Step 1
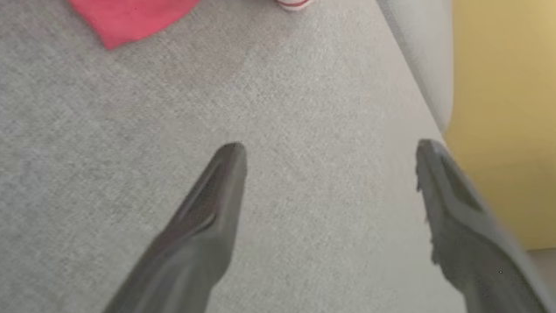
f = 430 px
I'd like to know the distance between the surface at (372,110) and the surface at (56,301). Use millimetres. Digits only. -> 211
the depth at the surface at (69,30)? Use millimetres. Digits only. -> 146
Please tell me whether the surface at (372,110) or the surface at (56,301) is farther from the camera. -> surface at (372,110)
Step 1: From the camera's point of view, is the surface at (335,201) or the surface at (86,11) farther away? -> surface at (335,201)
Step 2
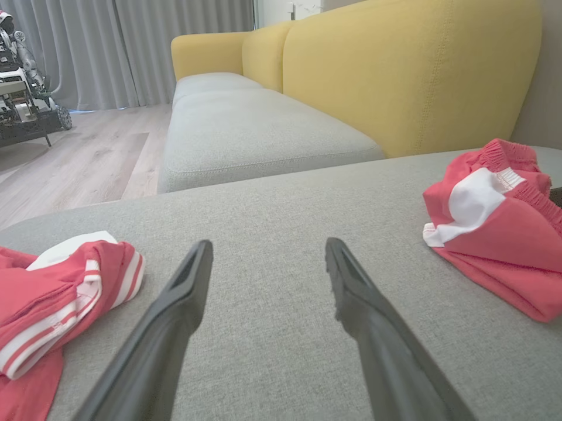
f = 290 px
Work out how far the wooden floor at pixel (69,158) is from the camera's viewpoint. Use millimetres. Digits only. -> 1726
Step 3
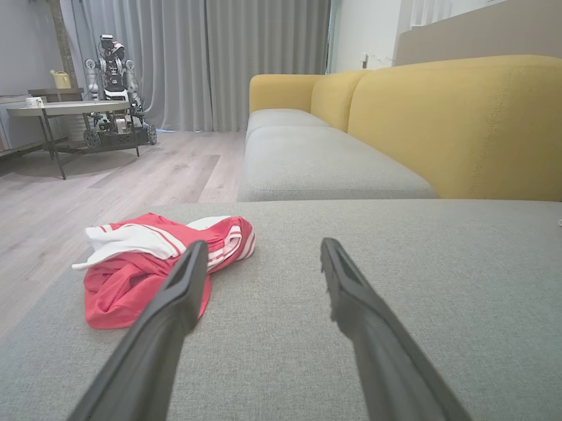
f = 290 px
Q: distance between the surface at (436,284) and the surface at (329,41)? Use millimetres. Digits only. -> 3696
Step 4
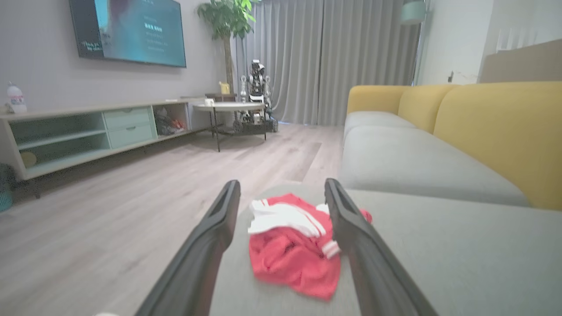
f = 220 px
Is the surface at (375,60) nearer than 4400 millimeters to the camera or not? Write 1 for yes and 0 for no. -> 1
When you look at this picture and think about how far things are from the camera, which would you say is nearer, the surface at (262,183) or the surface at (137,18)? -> surface at (262,183)
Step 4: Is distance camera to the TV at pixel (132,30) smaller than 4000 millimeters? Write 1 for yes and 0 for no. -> 1
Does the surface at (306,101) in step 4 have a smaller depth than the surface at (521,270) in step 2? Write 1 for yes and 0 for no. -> 0
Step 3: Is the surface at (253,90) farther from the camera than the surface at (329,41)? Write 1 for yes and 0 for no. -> 0
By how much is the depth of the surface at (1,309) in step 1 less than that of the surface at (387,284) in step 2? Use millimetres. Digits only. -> 110
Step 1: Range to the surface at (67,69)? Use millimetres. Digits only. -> 146
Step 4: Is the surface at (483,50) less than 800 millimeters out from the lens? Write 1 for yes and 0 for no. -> 0
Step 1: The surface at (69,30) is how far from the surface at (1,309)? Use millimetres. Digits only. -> 87
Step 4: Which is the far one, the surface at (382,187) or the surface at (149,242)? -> surface at (149,242)
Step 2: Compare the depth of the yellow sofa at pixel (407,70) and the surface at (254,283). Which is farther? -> yellow sofa at pixel (407,70)
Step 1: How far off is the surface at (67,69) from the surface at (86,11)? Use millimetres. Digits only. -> 21
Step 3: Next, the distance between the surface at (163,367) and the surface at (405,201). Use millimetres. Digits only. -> 587
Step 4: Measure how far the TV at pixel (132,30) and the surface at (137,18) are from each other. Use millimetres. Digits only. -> 148
